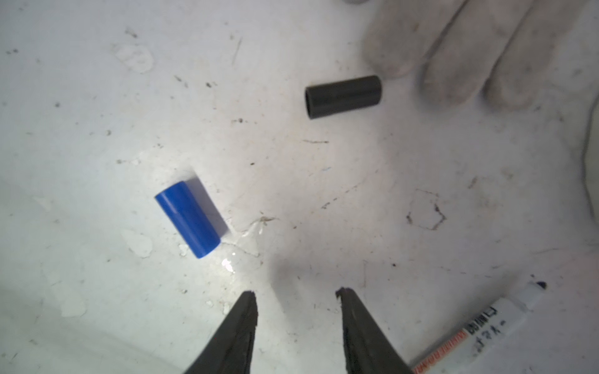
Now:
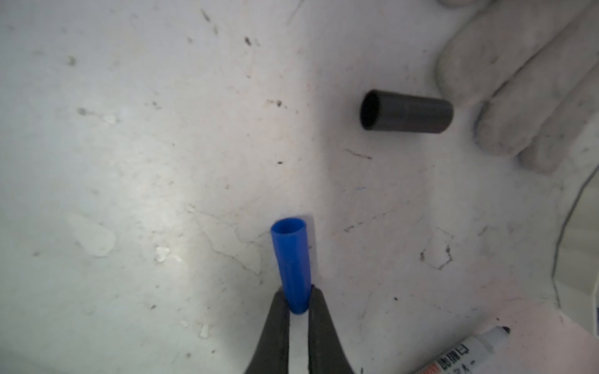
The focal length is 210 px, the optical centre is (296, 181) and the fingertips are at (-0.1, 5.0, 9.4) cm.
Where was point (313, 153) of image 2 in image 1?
[276, 150]
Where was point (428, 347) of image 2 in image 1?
[449, 312]
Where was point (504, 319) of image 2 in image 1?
[543, 275]
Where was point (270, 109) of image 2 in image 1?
[235, 126]
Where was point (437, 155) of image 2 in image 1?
[392, 123]
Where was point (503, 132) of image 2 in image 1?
[450, 85]
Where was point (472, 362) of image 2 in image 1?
[502, 322]
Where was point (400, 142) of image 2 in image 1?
[350, 121]
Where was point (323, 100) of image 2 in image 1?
[273, 108]
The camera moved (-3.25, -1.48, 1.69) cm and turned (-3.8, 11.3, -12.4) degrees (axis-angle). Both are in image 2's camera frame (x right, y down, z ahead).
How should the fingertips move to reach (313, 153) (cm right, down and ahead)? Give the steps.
Same point in image 1: (276, 150)
Lens distortion: small
With the camera's turn undone = (276, 150) rotated by (3.8, -11.3, 12.4) degrees = (242, 126)
Parallax in x = 242 - 313 = -71 px
Pixels from centre = 242 - 296 = -54 px
Depth = (focal length · move right - pixels from centre · move ahead) / parallax = (210 · (-3.25) - (-54) · 1.69) / (-71) = (-682.5 - (-91.26)) / (-71) = -591.24 / (-71) = 8.3 cm
Right of the camera = (x - centre x) · depth / focal length = (313 - 296) · 8.3 / 210 = 0.7 cm
Down from the camera = (y - centre y) · depth / focal length = (153 - 181) · 8.3 / 210 = -1.1 cm
From the fingertips = (right, down, depth) - fingertips = (0.7, -1.1, 8.3) - (-0.1, 5.0, 9.4) = (0.8, -6.1, -1.1) cm
Would the fingertips close on that exact spot? no
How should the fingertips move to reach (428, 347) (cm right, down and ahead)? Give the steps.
Same point in image 1: (449, 312)
Lens distortion: small
With the camera's turn undone = (449, 312) rotated by (3.8, -11.3, 12.4) degrees = (364, 303)
Parallax in x = 364 - 428 = -64 px
Pixels from centre = 364 - 296 = 68 px
Depth = (focal length · move right - pixels from centre · move ahead) / parallax = (210 · (-3.25) - 68 · 1.69) / (-64) = (-682.5 - 114.92) / (-64) = -797.42 / (-64) = 12.5 cm
Right of the camera ≈ 7.9 cm
Down from the camera ≈ 9.3 cm
From the fingertips = (right, down, depth) - fingertips = (7.9, 9.3, 12.5) - (-0.1, 5.0, 9.4) = (8.0, 4.3, 3.1) cm
Would the fingertips close on that exact spot? no
